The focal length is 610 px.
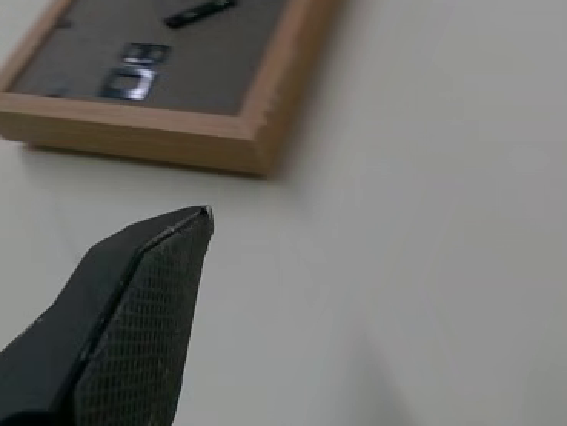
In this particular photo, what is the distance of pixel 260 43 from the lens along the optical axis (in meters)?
0.22

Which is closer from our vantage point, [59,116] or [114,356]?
[114,356]

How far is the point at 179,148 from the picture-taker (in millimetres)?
213

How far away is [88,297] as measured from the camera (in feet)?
0.24

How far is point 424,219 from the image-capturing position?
0.19m

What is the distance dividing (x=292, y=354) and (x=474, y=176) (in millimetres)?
79

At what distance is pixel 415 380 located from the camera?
0.530ft

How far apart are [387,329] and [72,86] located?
14.8 cm

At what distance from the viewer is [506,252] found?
0.17 m

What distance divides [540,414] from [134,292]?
0.387 feet

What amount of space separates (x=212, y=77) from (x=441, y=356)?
0.12 m

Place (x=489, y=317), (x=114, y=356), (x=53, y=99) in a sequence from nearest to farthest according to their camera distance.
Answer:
(x=114, y=356) → (x=489, y=317) → (x=53, y=99)

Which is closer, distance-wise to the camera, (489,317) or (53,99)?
(489,317)

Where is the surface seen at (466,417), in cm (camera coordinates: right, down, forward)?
(4.7, 5.2, 15.4)

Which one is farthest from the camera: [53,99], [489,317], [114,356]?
[53,99]

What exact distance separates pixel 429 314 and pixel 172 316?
0.10 metres

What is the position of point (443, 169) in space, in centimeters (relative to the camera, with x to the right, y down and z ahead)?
(5.2, -1.4, 19.4)

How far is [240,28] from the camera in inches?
8.99

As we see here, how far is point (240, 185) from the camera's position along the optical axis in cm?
21.3

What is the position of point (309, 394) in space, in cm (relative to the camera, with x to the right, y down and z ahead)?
(0.7, 4.8, 16.7)

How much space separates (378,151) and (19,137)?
13.9 centimetres

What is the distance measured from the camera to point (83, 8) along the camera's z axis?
262 mm
